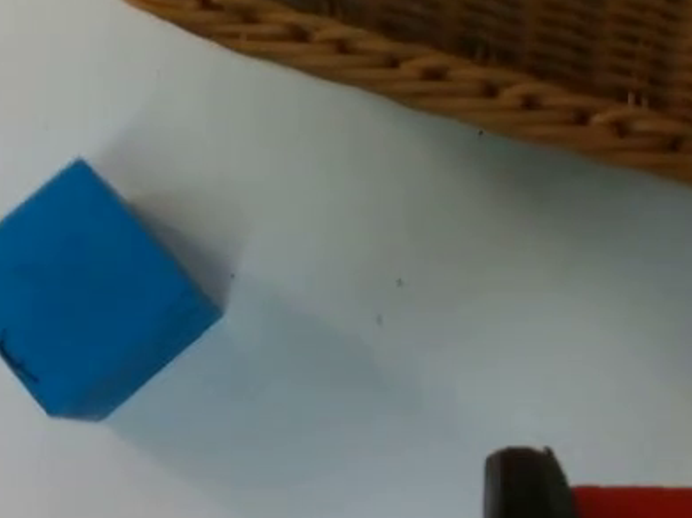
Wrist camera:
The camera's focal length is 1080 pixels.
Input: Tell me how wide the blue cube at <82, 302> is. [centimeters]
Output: roughly 4.9 cm
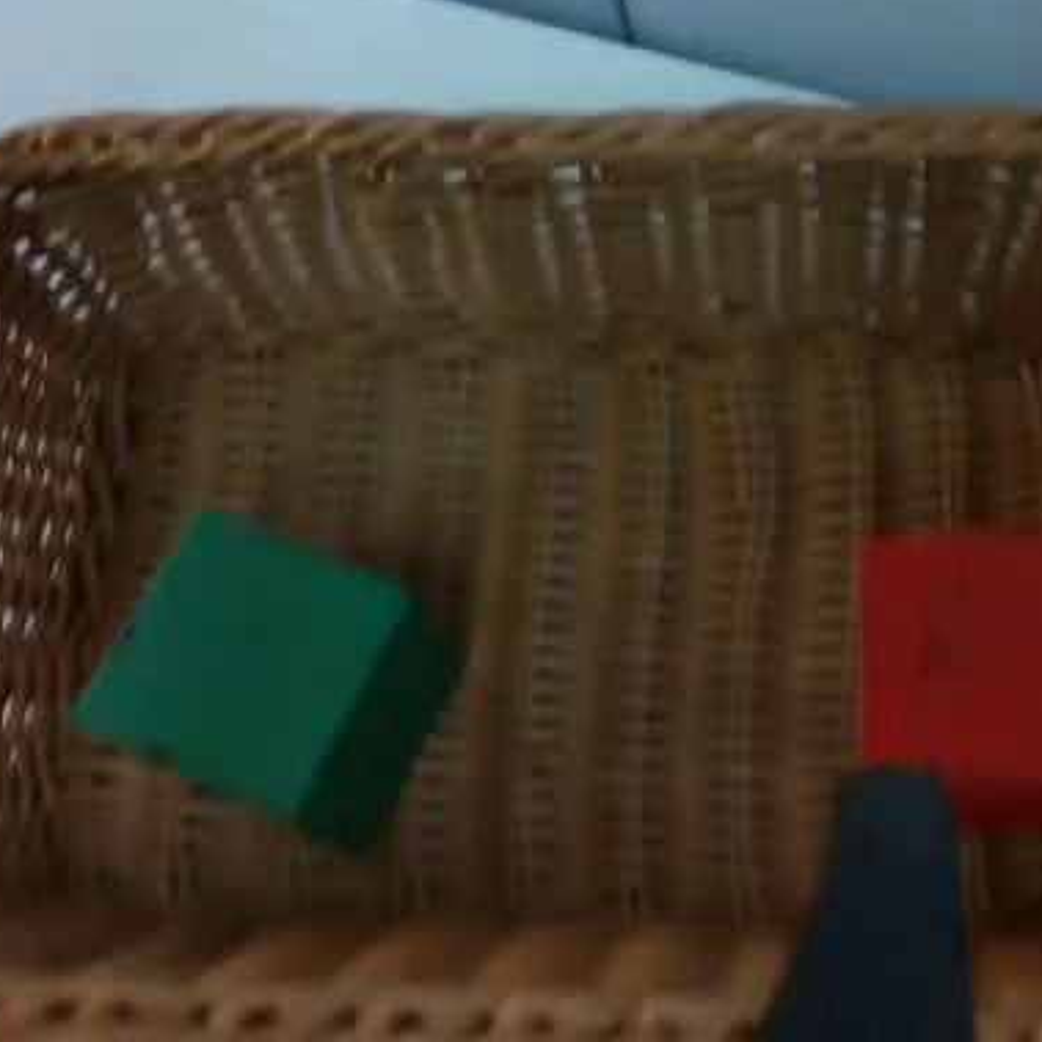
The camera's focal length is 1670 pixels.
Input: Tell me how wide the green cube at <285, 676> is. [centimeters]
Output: roughly 6.4 cm
